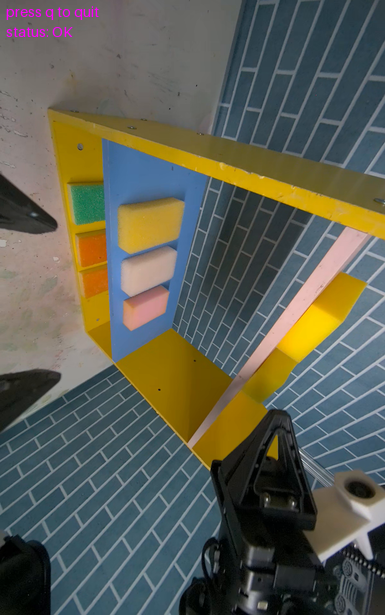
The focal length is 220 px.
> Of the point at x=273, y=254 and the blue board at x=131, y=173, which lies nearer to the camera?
The blue board at x=131, y=173
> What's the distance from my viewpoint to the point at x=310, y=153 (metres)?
0.453 m
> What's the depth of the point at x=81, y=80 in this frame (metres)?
0.323 m
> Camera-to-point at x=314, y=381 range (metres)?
0.657 m
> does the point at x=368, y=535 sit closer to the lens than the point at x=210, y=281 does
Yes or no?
Yes
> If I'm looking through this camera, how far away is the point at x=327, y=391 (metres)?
0.642 m
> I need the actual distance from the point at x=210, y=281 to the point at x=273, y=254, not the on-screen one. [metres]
0.234 m
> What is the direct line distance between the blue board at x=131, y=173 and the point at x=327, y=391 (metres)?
0.742 m
